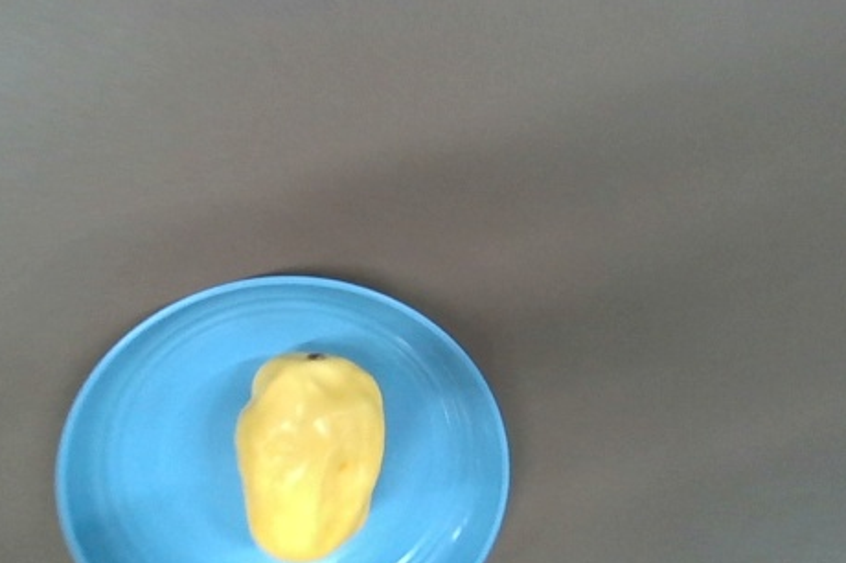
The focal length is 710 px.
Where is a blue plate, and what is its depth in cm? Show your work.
Position in the image: (149, 484)
Opposite edges: (57, 474), (508, 474)
Size in pixels = 508 − 57 = 451 px
Actual size ≈ 19.4 cm
Depth = focal length × actual size ÷ size in pixels = 710 × 19.4 ÷ 451 = 30.5 cm
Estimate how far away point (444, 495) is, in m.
0.332
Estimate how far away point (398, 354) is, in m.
0.307
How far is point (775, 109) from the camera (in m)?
0.301
